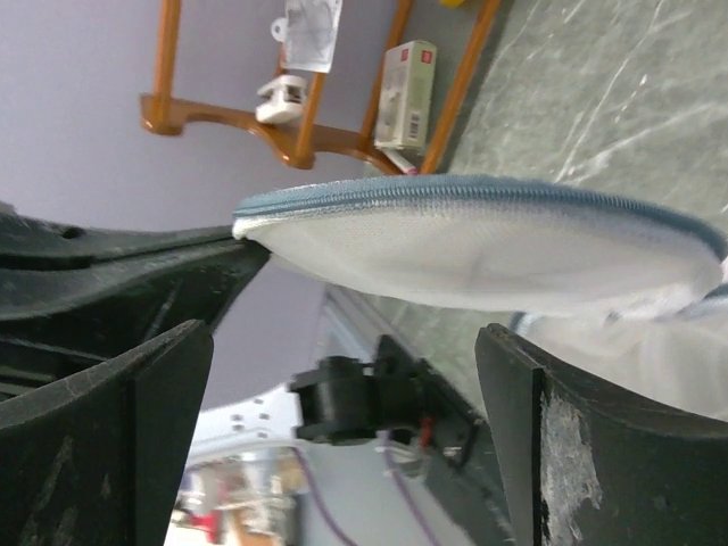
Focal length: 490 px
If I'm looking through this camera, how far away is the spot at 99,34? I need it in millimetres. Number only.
561
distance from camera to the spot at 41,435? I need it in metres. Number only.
0.071
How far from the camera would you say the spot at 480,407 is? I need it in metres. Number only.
0.496
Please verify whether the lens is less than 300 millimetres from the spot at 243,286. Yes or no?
yes
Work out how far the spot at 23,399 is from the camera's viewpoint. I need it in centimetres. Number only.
8.7
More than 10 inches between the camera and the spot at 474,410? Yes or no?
yes
